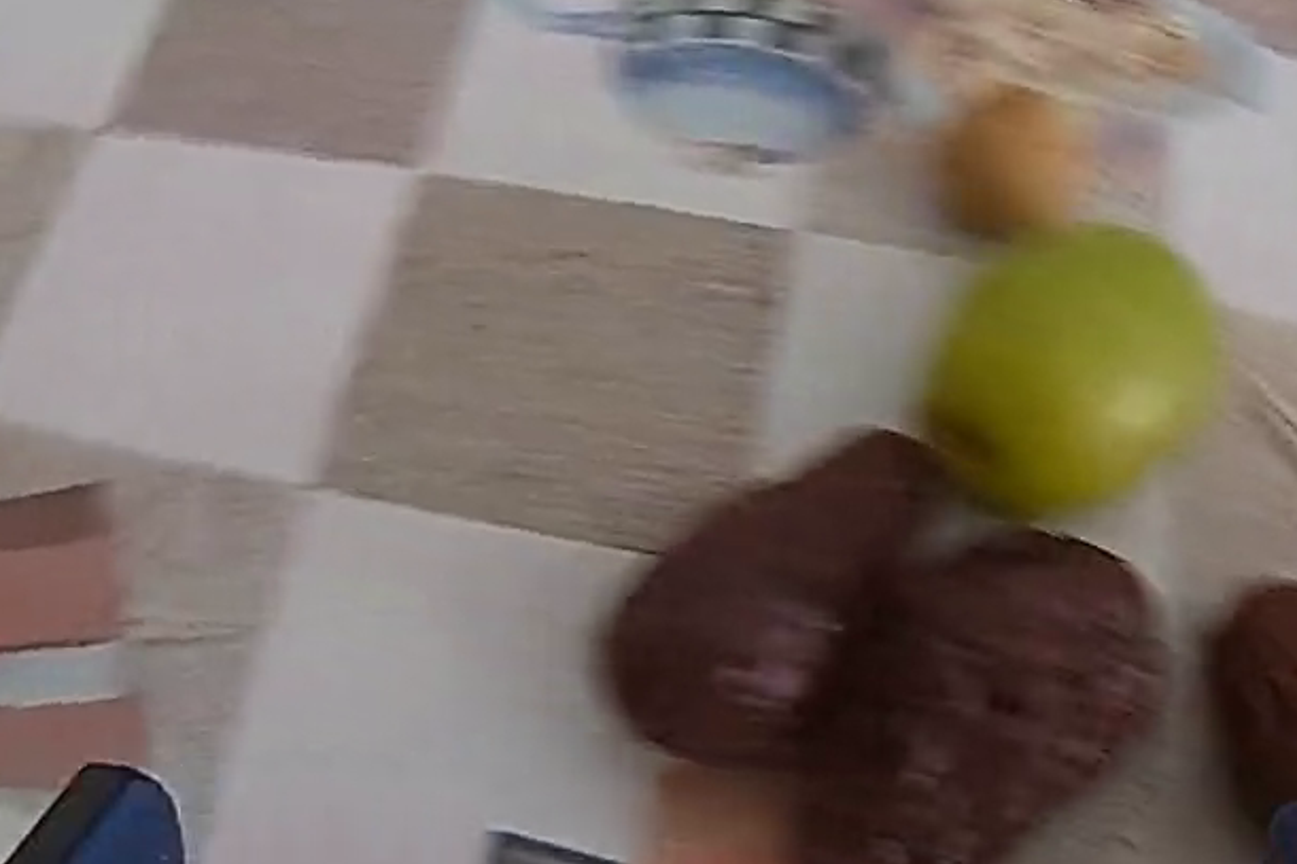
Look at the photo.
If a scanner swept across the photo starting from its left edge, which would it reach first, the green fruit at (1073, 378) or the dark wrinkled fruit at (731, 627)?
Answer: The dark wrinkled fruit.
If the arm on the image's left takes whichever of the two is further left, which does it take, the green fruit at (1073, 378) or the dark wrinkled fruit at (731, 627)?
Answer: The dark wrinkled fruit.
